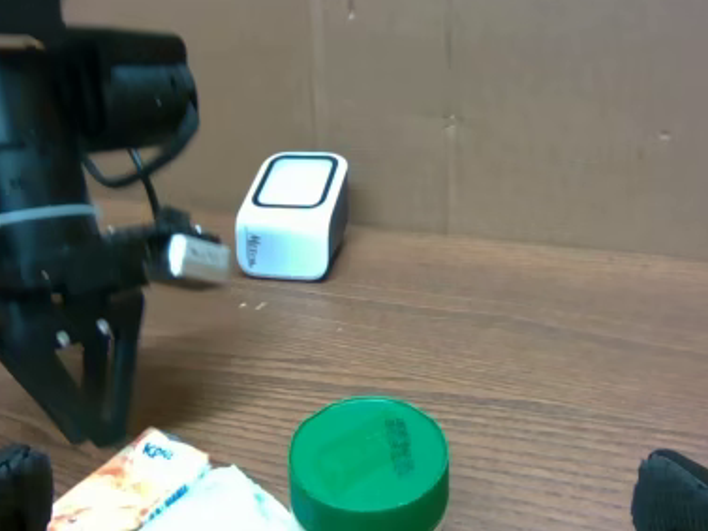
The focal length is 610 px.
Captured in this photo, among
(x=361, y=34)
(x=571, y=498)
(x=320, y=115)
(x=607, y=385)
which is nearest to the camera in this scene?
(x=571, y=498)

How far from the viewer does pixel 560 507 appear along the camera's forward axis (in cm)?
32.3

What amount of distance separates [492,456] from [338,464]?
0.146 metres

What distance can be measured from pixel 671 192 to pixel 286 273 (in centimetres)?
35.9

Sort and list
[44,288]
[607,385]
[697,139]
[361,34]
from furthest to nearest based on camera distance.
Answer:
[361,34]
[697,139]
[607,385]
[44,288]

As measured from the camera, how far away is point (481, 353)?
1.480ft

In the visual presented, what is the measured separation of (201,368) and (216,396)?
38 mm

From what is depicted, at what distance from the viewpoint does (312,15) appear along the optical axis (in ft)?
2.009

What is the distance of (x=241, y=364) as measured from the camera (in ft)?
1.480

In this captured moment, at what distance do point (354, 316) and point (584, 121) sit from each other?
0.914ft

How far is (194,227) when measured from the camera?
1.167ft

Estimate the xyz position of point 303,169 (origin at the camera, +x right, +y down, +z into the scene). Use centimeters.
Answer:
(-5.0, -9.5, 60.0)

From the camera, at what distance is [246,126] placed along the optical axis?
0.696 meters

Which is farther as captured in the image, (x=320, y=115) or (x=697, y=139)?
(x=320, y=115)

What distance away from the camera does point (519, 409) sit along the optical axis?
39.3 centimetres

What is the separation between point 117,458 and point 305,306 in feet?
0.738

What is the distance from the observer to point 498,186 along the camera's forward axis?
612mm

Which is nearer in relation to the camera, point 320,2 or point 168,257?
point 168,257

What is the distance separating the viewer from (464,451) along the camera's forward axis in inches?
14.26

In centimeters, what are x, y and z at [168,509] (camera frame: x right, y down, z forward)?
(-9.1, 11.9, 29.7)

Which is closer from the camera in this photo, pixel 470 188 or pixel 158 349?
pixel 158 349

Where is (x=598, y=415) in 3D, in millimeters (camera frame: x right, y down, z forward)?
(153, 94, 384)

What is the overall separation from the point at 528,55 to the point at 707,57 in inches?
5.67
